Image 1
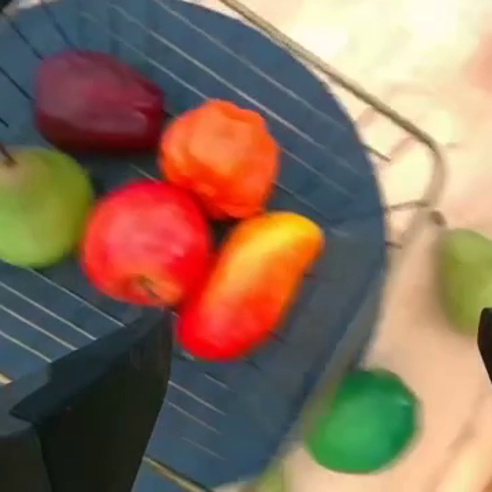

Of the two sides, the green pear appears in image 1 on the left.
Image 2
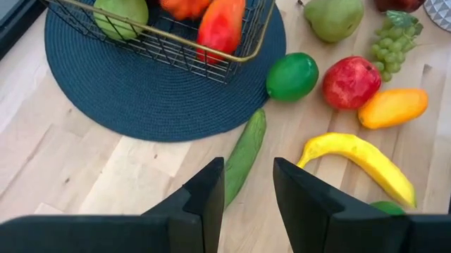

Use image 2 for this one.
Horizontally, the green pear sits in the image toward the right.
